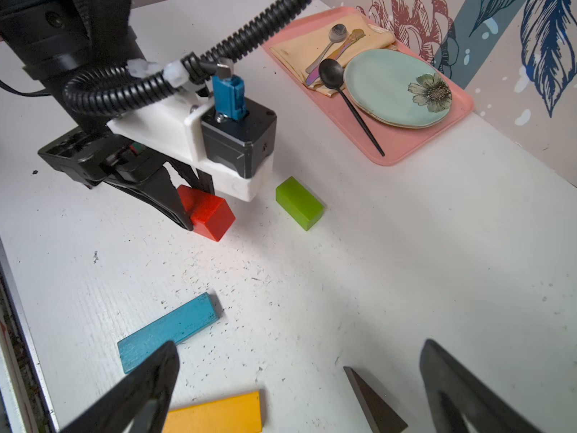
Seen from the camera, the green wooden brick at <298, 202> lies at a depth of 306 mm.
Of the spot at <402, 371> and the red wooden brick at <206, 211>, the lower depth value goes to the red wooden brick at <206, 211>.
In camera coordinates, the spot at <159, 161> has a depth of 170 mm.
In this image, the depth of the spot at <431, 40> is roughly 473 mm.
